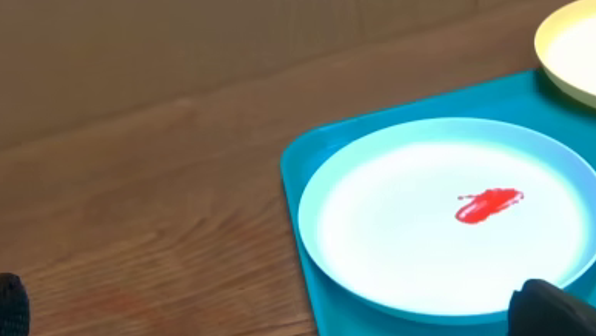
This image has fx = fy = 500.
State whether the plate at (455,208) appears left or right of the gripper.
right

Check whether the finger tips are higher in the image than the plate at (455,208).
no

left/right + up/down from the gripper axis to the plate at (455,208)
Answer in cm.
12.3 right and 12.3 down

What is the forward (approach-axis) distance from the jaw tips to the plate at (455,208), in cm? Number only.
20.2

